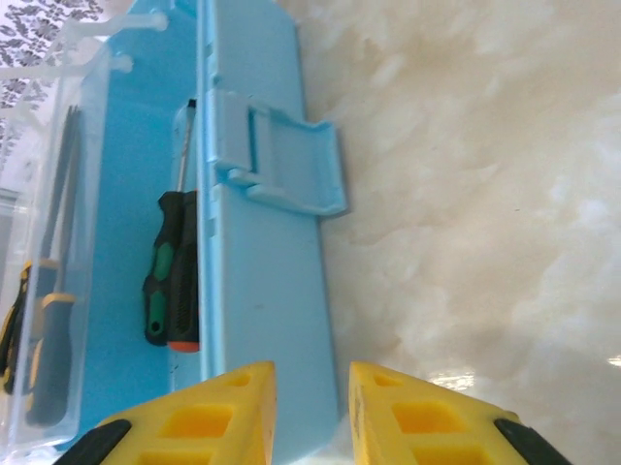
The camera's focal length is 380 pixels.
The latch at pixel (281, 160) is the destination. Which way should the black-and-green screwdriver at pixel (159, 282) be pushed: left or right?
right
The latch at pixel (281, 160) won't move. To reach it, does the black-and-green screwdriver at pixel (159, 282) go up or down in the image?
up
Looking at this image, if the gripper moves 30 centimetres forward, will the fingertips stop short of the black-and-green screwdriver at pixel (159, 282)? Return a boolean.
False
